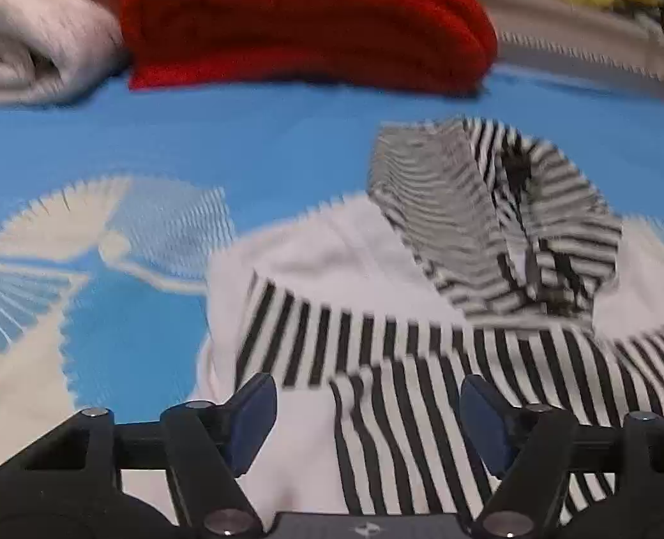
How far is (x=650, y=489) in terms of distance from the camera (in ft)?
0.185

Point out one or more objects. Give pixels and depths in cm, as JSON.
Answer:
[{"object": "striped hoodie", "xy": [512, 353], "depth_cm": 32.0}, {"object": "blue fan-patterned bedspread", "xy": [129, 149], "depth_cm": 53.1}]

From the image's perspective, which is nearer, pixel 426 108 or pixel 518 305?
pixel 518 305

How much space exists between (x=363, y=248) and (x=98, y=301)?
0.218 m

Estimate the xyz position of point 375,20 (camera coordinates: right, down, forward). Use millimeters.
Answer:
(57, -356, 613)

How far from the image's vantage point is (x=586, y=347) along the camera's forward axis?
0.326 m

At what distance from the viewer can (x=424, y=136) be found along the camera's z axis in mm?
541

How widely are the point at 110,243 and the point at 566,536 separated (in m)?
0.421

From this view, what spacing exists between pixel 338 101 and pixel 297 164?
0.198 m

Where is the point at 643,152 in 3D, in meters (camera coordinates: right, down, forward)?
(0.510, -0.195, 0.645)

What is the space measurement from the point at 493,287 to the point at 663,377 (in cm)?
16.5

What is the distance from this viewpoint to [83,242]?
0.397m

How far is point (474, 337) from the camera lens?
0.331 m

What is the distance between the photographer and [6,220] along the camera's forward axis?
16.36 inches

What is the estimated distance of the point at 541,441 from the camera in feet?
0.258

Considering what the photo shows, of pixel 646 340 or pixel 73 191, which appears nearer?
pixel 646 340

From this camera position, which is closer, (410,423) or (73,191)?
(410,423)

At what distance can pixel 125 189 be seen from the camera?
0.463 m
